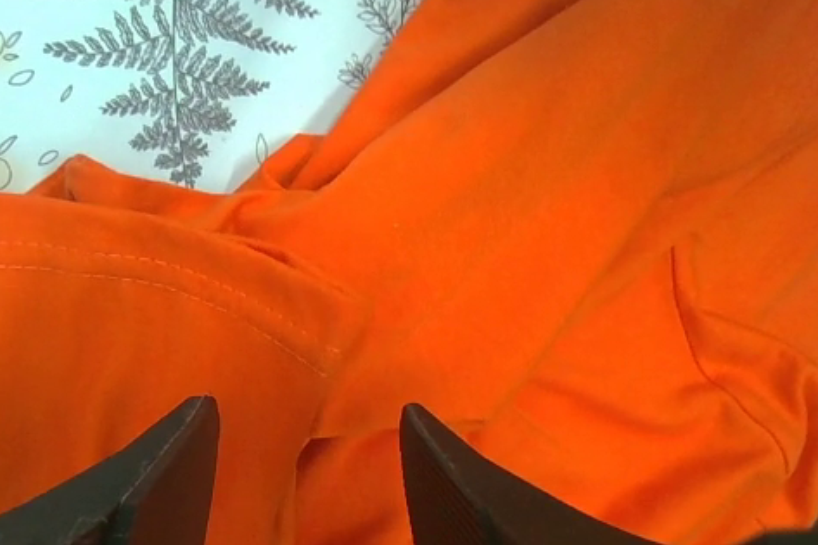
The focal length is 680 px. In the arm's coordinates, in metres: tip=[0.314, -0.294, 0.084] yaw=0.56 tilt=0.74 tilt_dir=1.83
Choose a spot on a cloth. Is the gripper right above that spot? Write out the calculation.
Cloth: pixel (497, 224)
Spot straight below the gripper: (276, 383)
Gap right in the picture: about 0.060 m
Gap up in the picture: about 0.041 m
Picture right, in the arm's axes = (cos(yaw), sin(yaw)) = (cos(0.56), sin(0.56)) = (0.847, 0.531)
Picture up, in the arm's axes = (-sin(yaw), cos(yaw)) = (-0.531, 0.847)
Move = gap right * picture right + gap up * picture up = 0.060 * (0.847, 0.531) + 0.041 * (-0.531, 0.847) = (0.029, 0.067) m
New position = tip + move = (0.314, -0.294) + (0.029, 0.067) = (0.343, -0.227) m
Length of the move = sqrt(0.029^2 + 0.067^2) = 0.073 m
Lined up (within 0.02 m)? 0.073 >= 0.02, so no
